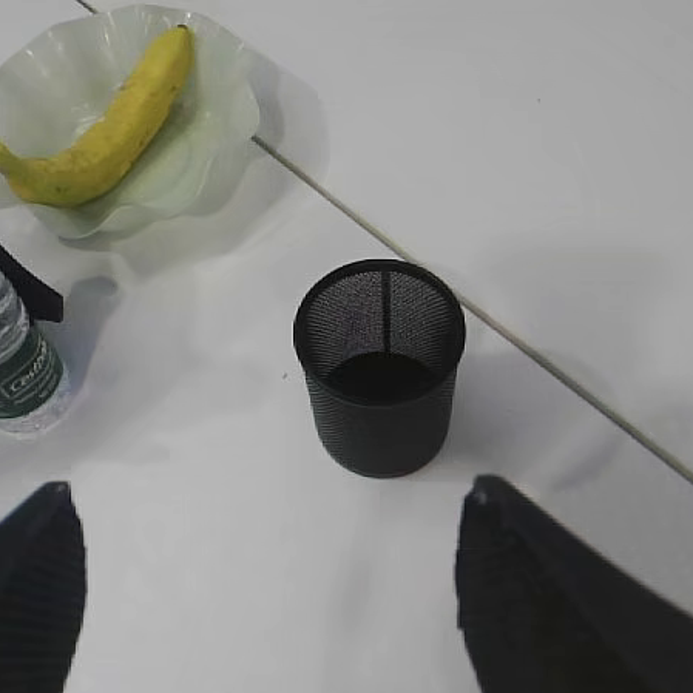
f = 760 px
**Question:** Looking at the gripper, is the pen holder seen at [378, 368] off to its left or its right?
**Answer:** Right.

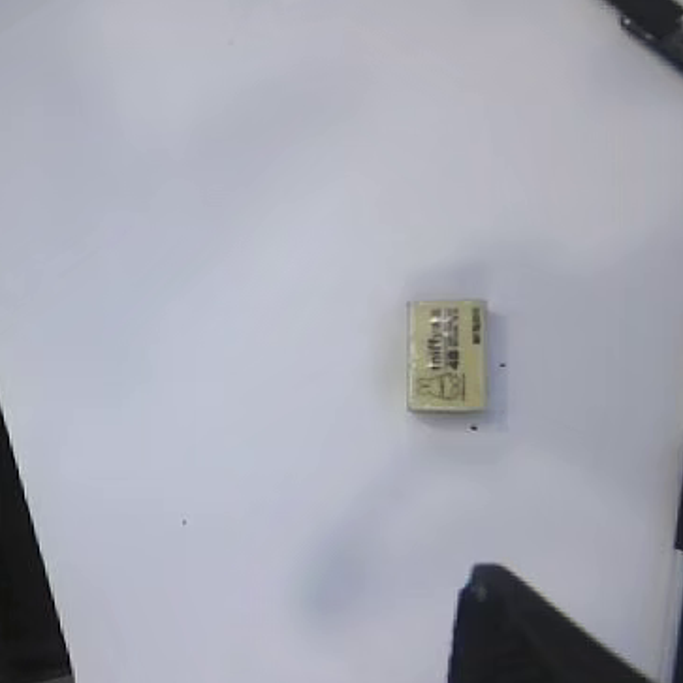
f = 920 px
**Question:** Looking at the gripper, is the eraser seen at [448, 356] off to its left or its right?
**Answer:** Right.

